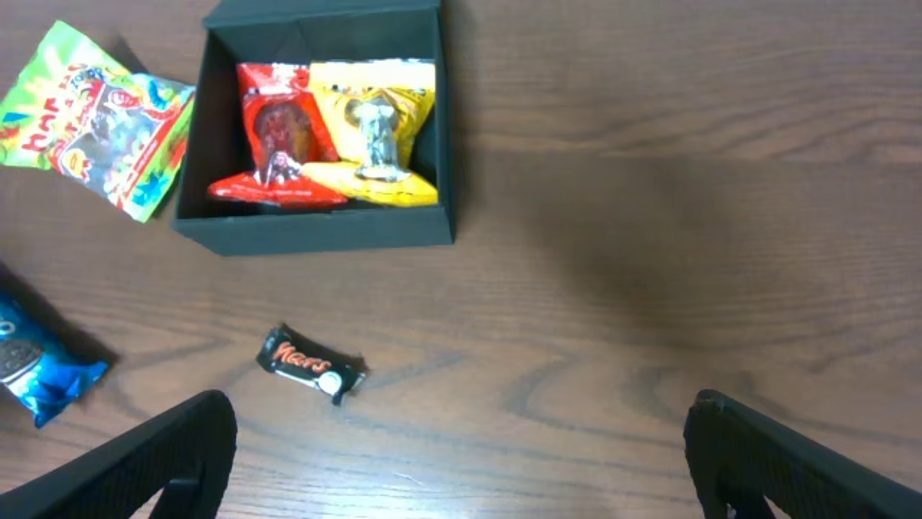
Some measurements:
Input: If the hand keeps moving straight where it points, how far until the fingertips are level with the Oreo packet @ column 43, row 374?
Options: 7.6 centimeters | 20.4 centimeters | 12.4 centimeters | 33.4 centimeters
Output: 20.4 centimeters
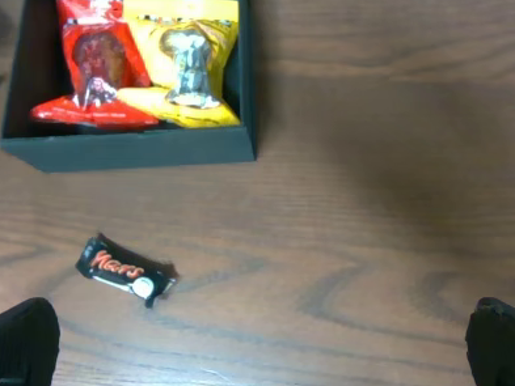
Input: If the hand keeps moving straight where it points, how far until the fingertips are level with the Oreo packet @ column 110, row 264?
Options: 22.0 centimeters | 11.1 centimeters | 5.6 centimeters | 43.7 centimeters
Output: 22.0 centimeters
